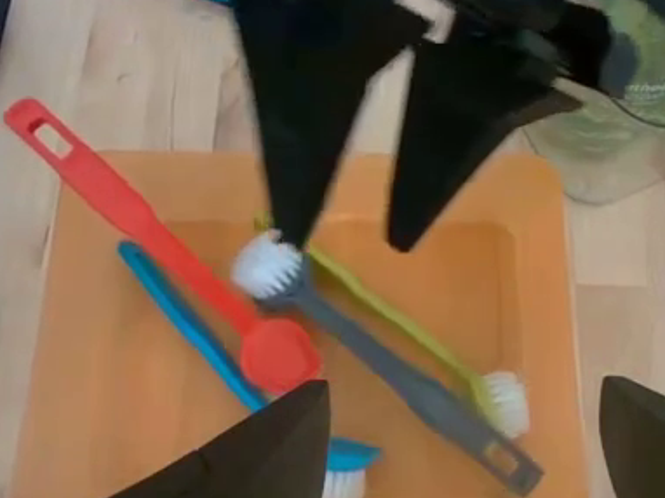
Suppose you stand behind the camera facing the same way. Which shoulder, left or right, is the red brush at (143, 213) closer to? left
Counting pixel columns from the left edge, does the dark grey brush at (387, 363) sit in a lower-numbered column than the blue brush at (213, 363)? no
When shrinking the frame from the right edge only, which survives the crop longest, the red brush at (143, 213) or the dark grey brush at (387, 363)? the red brush
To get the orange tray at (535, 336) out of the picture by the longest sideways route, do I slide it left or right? left
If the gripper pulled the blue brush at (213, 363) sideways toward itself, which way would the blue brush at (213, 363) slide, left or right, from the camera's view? right
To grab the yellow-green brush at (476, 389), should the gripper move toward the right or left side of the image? right
